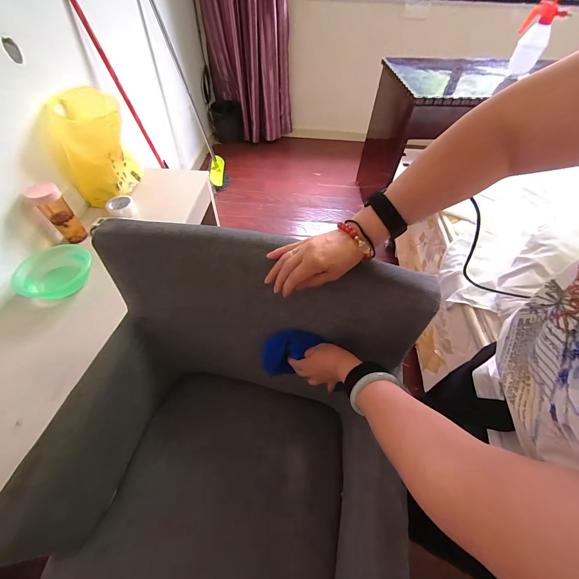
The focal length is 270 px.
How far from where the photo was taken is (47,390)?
68.8 centimetres

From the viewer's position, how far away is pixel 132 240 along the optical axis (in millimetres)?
442

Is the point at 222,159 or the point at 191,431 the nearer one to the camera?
the point at 191,431

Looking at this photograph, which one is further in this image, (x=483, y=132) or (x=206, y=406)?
(x=206, y=406)

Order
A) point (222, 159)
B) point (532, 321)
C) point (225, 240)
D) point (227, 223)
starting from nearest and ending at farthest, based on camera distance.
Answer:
point (532, 321)
point (225, 240)
point (227, 223)
point (222, 159)

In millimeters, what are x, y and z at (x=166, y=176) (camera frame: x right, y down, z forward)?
(-572, -527, 1273)

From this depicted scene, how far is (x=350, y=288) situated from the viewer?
422mm

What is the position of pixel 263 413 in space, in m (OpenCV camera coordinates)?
(-0.068, 0.320, 0.704)

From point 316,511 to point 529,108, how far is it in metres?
0.74

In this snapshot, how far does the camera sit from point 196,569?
1.697 ft

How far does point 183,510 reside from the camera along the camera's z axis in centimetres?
57.4

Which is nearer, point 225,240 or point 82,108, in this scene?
point 225,240

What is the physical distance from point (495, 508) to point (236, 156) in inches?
100.89

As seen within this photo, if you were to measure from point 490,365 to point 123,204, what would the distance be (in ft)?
4.22

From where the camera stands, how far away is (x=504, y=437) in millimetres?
294

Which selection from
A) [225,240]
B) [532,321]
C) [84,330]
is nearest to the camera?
[532,321]

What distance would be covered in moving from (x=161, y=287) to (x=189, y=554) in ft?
1.70

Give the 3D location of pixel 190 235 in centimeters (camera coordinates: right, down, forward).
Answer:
(-16.2, -8.9, 44.9)

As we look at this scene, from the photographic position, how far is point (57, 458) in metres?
0.47

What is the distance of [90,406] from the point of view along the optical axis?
508 mm

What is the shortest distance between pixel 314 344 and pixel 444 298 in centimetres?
61.8

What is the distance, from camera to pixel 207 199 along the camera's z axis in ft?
4.34

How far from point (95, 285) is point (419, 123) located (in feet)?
5.26
